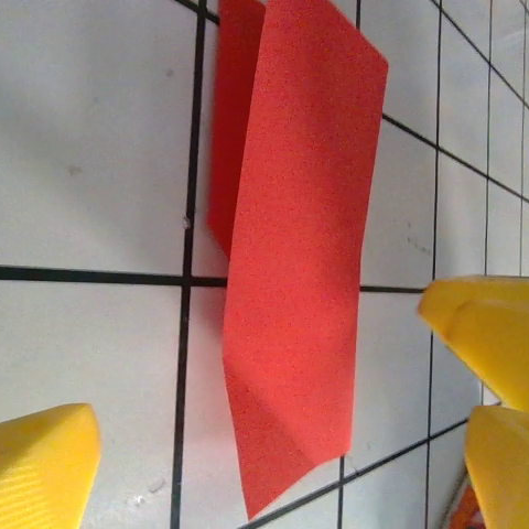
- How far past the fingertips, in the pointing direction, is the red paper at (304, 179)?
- Along the gripper's pointing direction, the red paper at (304, 179) lies ahead of the fingertips by 12.5 centimetres.
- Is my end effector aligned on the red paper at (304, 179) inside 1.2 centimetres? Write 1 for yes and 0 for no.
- 0
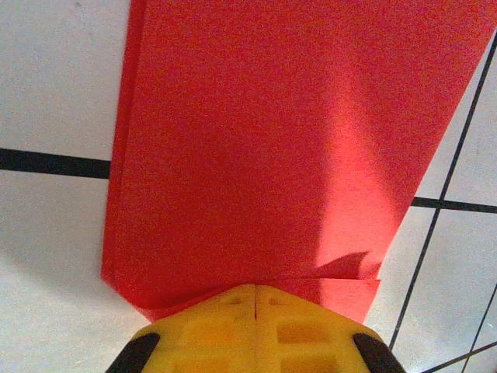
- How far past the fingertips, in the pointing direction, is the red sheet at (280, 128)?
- Along the gripper's pointing direction, the red sheet at (280, 128) lies ahead of the fingertips by 1.0 centimetres.
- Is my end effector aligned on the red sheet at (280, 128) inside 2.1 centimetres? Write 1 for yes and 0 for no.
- 0
